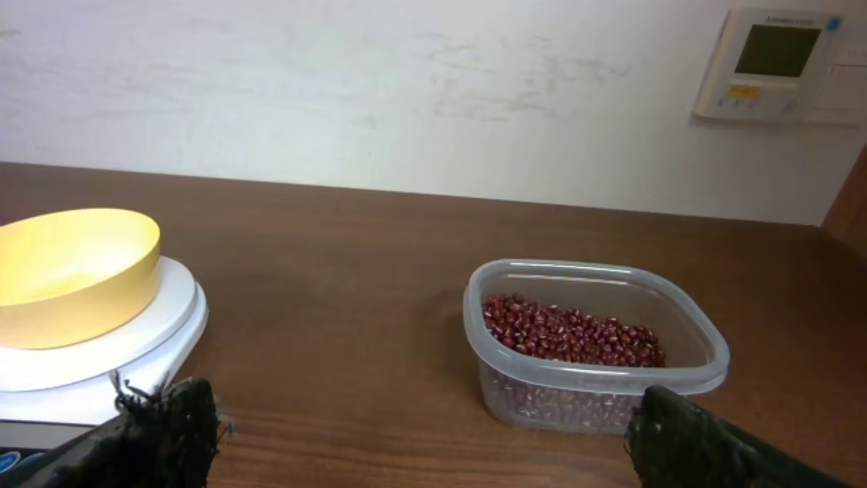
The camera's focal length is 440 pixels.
Prompt: If the white scale at (x=58, y=393) were pushed sideways toward the image's middle, would it go right or left?
Response: right

Prompt: To fix the centring error on the white scale at (x=58, y=393), should the camera be rotated right or left?
Response: left

Prompt: Which half of the photo could be discarded by mistake without losing the pale-yellow bowl at (x=79, y=255), left or right?
Response: right

